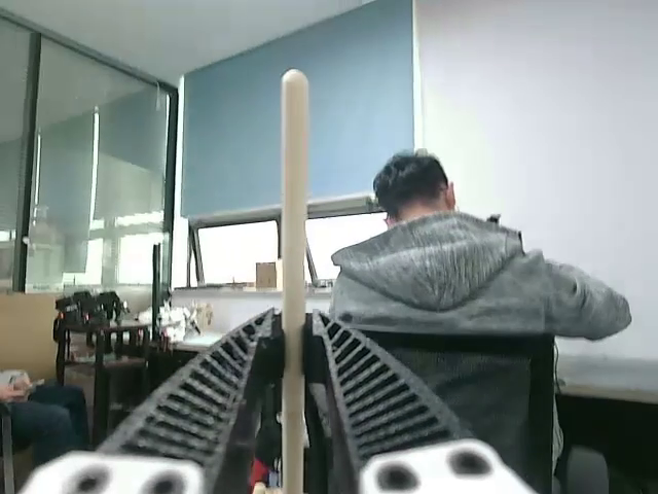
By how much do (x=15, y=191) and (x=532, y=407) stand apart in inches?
120.80

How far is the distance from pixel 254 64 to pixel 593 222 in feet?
7.310

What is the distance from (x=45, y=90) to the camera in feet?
9.879

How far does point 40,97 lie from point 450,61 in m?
2.523

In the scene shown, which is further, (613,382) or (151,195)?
(151,195)

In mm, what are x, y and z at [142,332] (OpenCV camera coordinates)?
(-875, 451, 2271)

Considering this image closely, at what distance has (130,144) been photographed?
3.363 metres

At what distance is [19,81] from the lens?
290.3 centimetres

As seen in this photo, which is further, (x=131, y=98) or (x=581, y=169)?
(x=131, y=98)

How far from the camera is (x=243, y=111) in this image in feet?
10.052

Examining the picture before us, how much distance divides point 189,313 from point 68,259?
0.967 m

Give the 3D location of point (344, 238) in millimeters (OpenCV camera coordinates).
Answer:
(118, -8, 2511)

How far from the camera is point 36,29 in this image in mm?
3007

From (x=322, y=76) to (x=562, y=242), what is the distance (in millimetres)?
1581

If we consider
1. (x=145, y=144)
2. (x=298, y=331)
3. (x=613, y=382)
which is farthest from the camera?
(x=145, y=144)

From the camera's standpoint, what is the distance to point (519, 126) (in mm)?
1967

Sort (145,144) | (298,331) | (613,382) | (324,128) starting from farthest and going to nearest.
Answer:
(145,144) → (324,128) → (613,382) → (298,331)

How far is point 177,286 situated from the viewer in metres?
3.227

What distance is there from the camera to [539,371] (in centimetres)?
73.0

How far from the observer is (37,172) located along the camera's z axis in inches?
114.92

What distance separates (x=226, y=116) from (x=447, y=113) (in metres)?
1.598

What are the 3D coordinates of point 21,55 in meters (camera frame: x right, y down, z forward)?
(-1.892, -1.157, 2.923)

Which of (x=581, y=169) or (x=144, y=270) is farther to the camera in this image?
(x=144, y=270)
